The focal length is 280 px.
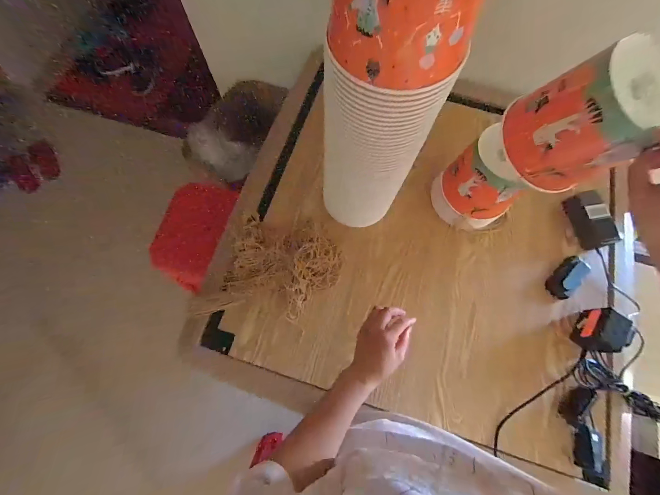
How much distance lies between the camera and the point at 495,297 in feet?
2.068

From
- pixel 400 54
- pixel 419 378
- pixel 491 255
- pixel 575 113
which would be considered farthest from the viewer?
pixel 491 255

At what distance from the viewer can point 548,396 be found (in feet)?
1.886

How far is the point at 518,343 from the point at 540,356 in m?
0.047

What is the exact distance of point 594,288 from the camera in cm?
63.3

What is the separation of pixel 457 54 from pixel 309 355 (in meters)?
0.540

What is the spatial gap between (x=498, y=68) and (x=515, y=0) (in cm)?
13.8

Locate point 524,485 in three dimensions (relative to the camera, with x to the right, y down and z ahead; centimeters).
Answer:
(19.8, 24.1, 28.5)

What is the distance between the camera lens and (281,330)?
1.934ft

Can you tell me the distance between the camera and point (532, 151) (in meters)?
0.395

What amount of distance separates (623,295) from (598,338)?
0.483ft

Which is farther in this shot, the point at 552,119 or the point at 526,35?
the point at 526,35

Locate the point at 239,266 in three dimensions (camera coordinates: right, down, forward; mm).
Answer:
(-193, 40, 600)

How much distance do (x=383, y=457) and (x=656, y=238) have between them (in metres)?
0.409

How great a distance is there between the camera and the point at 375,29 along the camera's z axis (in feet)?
0.830

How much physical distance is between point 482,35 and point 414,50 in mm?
655

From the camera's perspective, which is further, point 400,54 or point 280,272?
point 280,272

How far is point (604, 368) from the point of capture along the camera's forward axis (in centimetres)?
57.1

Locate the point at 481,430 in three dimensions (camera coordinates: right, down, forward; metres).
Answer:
(0.294, 0.357, 0.547)

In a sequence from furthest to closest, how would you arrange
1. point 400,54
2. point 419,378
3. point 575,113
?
point 419,378, point 575,113, point 400,54

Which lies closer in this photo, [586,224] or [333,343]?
[333,343]

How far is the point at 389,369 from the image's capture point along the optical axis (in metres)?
0.430

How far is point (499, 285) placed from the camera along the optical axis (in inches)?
25.16
